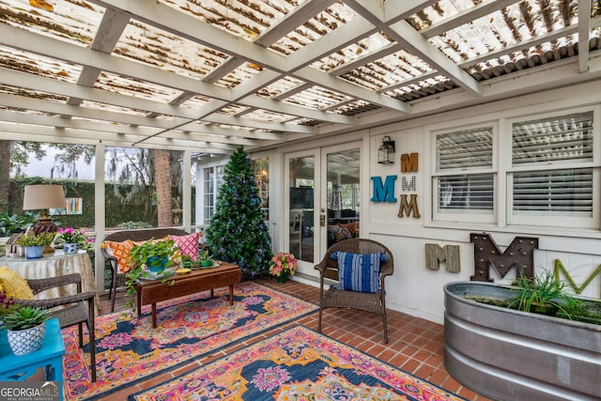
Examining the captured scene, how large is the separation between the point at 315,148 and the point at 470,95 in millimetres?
2442

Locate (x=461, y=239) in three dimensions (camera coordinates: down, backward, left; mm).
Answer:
(435, -3152, -1774)

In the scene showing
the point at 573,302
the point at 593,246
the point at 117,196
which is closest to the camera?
the point at 573,302

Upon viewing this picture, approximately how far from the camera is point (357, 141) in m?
4.23

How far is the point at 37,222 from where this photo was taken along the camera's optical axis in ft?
13.0

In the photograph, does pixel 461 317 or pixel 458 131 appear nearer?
pixel 461 317

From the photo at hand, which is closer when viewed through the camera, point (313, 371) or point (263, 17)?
point (263, 17)

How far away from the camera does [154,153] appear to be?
5.09 m

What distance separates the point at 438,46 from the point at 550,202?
187cm

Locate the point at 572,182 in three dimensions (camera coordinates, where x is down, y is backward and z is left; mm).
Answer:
(-161, -2586, -2457)

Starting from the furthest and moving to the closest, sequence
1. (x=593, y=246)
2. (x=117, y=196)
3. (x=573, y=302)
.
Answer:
(x=117, y=196)
(x=593, y=246)
(x=573, y=302)

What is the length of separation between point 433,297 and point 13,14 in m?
4.29

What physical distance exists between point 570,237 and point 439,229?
1.12 metres

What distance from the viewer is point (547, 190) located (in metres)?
2.72

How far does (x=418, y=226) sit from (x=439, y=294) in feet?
2.67

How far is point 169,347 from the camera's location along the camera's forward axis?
277 centimetres

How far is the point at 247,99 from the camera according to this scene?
9.21 ft

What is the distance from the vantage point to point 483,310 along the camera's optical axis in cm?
212

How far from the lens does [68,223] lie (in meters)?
4.43

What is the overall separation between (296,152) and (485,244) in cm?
326

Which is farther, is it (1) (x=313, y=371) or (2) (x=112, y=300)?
(2) (x=112, y=300)

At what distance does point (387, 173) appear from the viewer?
3.83 metres

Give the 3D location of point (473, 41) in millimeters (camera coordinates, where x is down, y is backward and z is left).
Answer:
(-1146, -2066, -1251)
